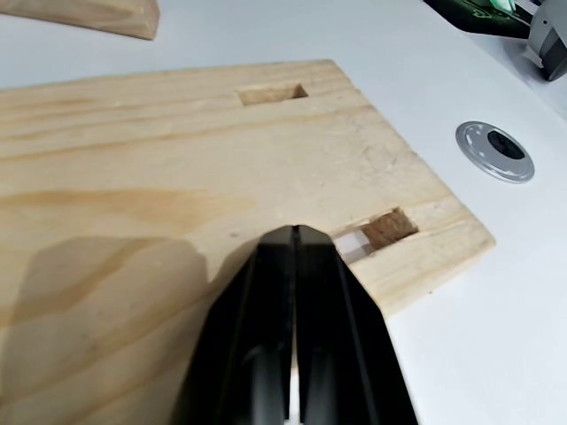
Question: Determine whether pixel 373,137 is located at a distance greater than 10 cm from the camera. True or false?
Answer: true

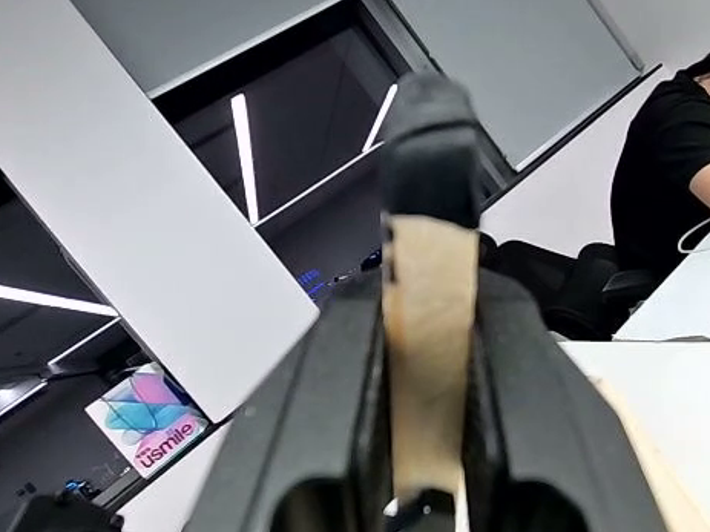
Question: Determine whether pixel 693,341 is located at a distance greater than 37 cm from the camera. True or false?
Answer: true

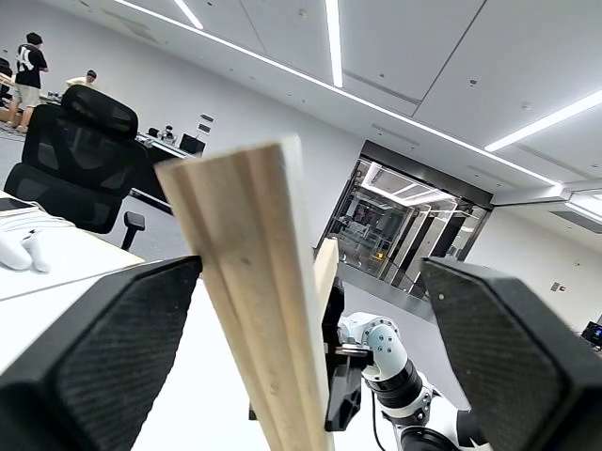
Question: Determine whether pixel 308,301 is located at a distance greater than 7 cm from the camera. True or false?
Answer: true

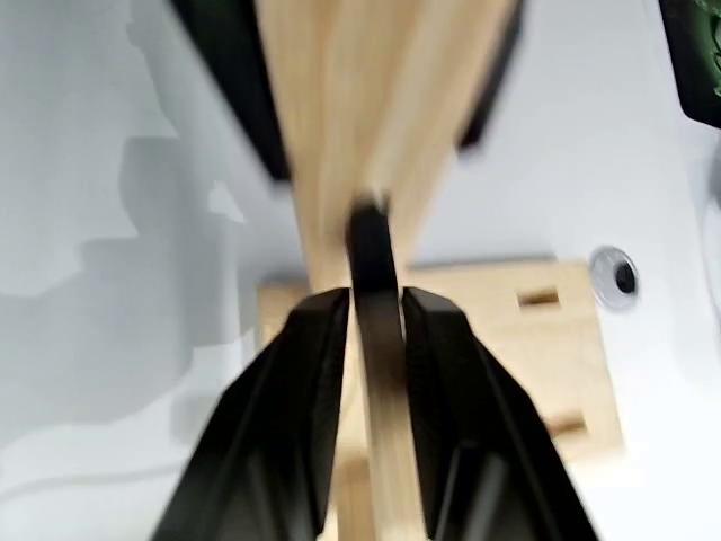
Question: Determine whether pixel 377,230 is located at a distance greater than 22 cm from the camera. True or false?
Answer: false

